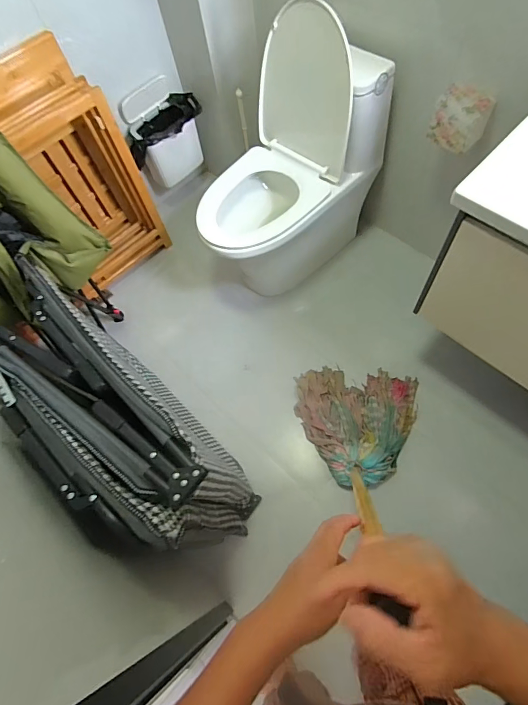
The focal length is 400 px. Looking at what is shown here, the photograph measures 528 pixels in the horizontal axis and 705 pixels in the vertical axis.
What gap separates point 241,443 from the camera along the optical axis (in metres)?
1.40

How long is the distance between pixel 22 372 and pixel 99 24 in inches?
50.69

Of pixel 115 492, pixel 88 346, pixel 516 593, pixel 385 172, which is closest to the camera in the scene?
pixel 115 492

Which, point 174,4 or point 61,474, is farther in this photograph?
point 174,4

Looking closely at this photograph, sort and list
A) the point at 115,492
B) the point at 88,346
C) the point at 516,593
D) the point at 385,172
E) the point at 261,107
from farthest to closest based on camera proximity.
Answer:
the point at 385,172
the point at 261,107
the point at 516,593
the point at 88,346
the point at 115,492

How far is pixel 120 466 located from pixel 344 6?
5.173 feet

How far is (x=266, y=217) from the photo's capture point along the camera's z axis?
5.026 feet

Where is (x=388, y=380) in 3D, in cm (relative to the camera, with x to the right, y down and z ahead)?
(44.5, 9.7, 140.4)

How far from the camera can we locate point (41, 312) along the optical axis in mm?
915

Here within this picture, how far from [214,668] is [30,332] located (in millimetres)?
1056

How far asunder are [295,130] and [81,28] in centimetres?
79.9

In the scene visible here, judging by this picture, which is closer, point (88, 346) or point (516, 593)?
point (88, 346)

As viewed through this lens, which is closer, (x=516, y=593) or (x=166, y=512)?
(x=166, y=512)

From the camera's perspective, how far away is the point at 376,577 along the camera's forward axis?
0.815 feet

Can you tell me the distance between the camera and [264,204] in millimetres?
1516

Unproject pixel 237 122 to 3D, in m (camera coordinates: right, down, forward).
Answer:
(-0.110, -0.959, 1.621)

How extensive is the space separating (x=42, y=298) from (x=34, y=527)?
481 mm

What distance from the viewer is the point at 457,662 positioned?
0.795ft

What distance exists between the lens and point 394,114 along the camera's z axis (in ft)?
4.53

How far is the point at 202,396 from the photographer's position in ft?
5.02

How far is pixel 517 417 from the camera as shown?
48.65 inches

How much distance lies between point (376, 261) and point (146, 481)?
1209 millimetres

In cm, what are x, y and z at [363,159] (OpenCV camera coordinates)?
(34.4, -67.0, 134.0)
